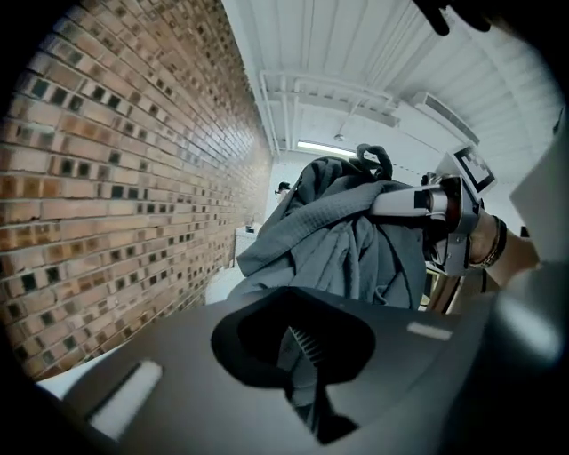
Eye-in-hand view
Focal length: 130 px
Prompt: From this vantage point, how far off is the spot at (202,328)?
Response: The camera is 46mm from the spot at (202,328).

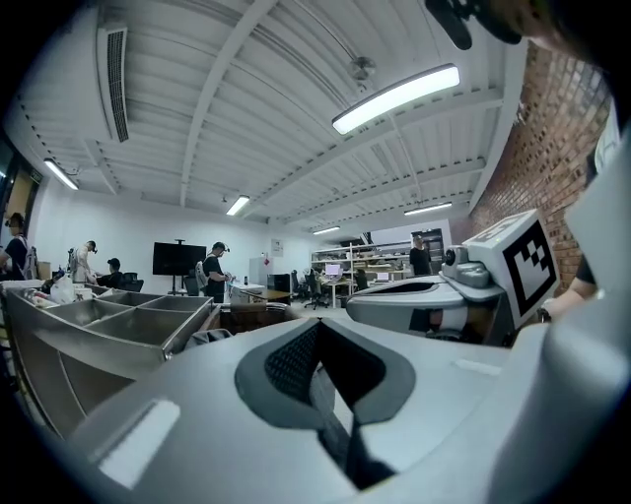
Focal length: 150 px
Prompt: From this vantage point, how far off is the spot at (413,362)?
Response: The camera is 47mm from the spot at (413,362).

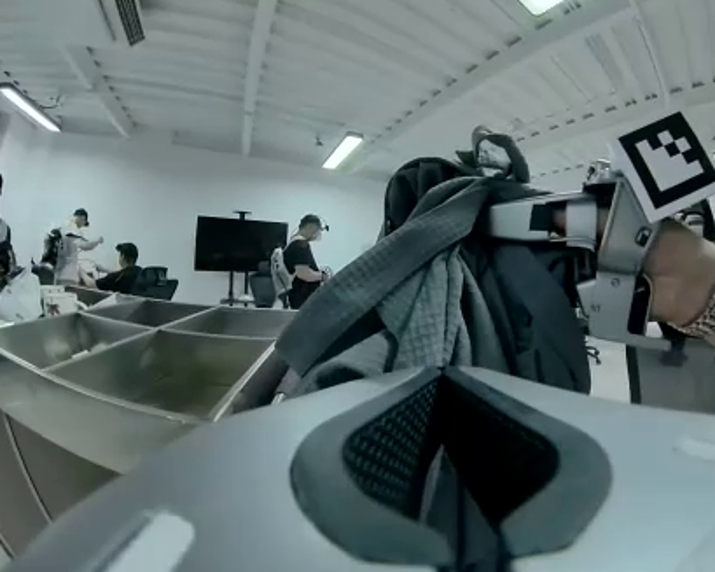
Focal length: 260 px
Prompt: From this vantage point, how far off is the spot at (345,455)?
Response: The camera is 64mm from the spot at (345,455).

